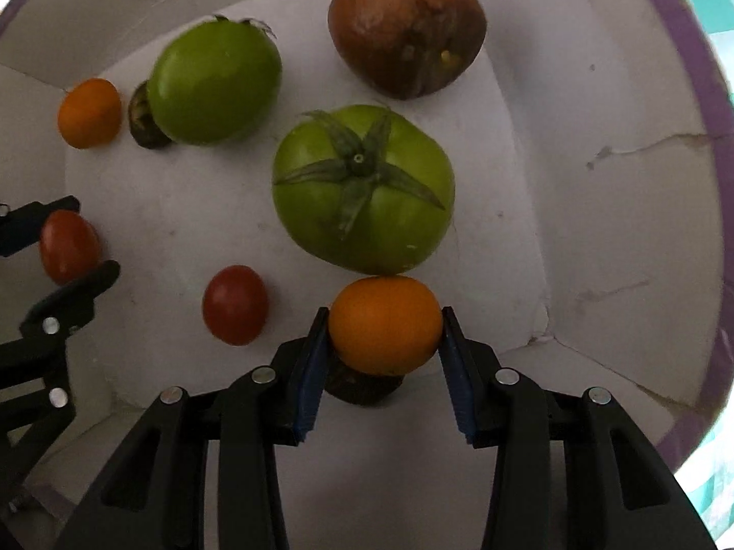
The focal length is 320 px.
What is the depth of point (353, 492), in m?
0.084
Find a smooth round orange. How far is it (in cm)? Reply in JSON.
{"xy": [384, 323], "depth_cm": 9.5}
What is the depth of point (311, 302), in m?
0.144
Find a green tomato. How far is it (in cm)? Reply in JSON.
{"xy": [362, 185], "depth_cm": 8.8}
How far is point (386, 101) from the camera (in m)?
0.143
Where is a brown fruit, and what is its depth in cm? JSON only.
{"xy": [407, 26], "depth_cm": 9.0}
